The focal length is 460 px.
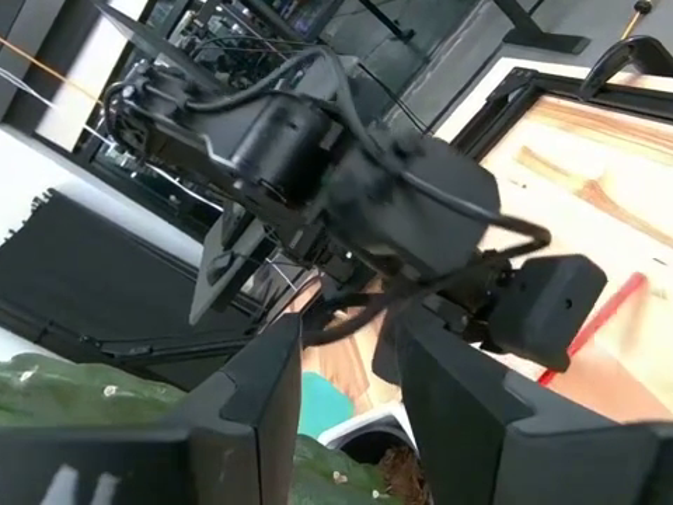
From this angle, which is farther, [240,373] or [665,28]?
[665,28]

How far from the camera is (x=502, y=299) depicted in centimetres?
29.3

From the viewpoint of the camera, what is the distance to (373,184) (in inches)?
9.54

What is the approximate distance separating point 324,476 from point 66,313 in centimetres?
333.9

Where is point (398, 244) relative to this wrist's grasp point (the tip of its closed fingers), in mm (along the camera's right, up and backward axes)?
(29, 23, -136)

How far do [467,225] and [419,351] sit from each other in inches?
6.72

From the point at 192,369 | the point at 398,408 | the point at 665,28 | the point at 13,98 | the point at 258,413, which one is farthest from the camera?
the point at 13,98

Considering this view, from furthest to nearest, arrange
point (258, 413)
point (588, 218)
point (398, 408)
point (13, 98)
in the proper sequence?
point (13, 98)
point (588, 218)
point (398, 408)
point (258, 413)

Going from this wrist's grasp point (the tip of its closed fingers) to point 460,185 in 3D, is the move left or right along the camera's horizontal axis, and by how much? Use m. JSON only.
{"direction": "right", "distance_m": 0.061}

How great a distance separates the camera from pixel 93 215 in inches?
133.61

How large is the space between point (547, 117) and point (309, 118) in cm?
45.0

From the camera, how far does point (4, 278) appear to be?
2931 millimetres

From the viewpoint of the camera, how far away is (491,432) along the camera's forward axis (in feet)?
0.21

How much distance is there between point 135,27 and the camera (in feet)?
3.49

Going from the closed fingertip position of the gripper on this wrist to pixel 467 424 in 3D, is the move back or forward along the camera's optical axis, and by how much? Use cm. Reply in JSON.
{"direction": "back", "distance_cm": 3.9}

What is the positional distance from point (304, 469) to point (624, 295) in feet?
0.96

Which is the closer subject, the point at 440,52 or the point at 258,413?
the point at 258,413

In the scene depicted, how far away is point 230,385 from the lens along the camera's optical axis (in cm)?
6.8

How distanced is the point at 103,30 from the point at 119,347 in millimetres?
3356

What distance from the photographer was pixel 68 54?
10.526ft

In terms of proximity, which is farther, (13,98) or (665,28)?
(13,98)

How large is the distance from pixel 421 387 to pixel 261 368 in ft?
0.11

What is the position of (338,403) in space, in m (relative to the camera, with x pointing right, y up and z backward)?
(0.002, -0.182, -0.549)

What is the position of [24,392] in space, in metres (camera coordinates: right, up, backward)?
(-0.128, -0.057, -0.178)

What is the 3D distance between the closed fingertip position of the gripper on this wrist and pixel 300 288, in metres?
0.75

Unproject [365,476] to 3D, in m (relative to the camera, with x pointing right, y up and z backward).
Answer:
(0.016, -0.129, -0.262)

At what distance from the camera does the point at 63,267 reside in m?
3.13
